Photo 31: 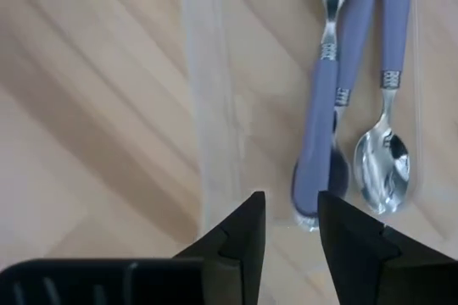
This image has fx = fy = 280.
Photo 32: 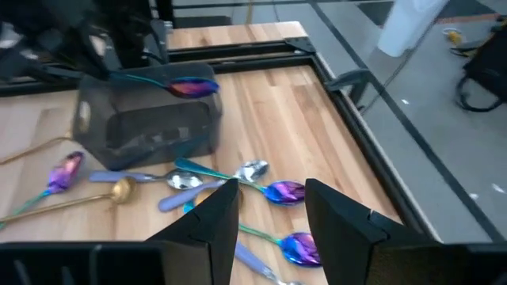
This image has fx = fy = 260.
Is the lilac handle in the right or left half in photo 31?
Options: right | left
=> right
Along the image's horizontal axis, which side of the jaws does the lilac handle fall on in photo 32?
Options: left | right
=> left
